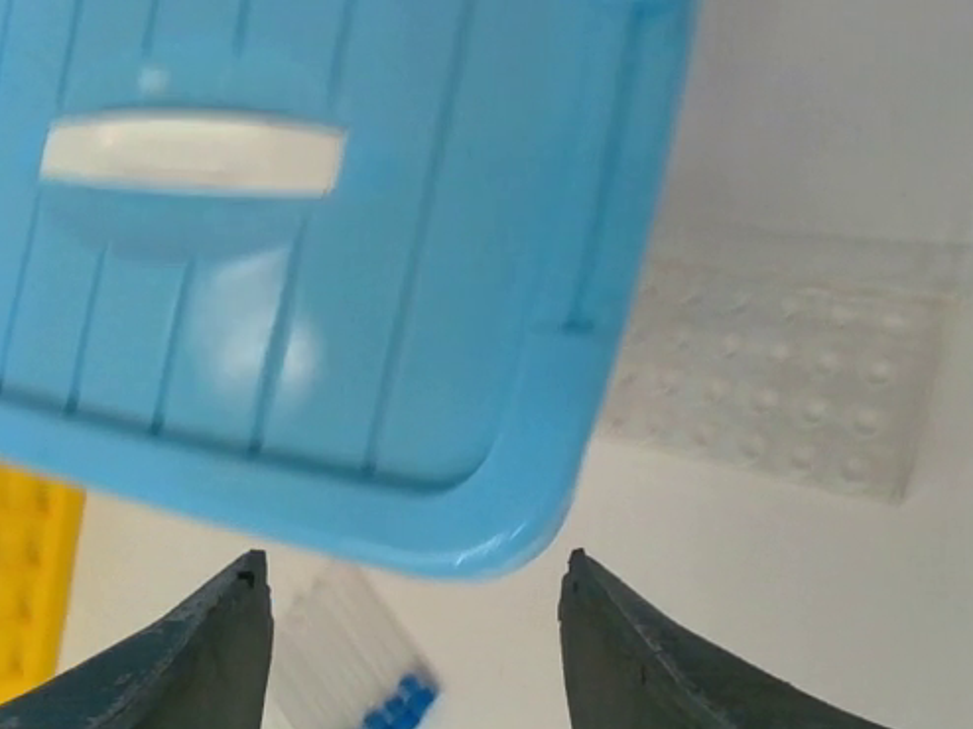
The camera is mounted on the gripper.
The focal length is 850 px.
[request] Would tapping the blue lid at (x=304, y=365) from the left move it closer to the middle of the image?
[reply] Yes
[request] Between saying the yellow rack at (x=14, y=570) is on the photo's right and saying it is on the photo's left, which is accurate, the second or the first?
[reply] The second
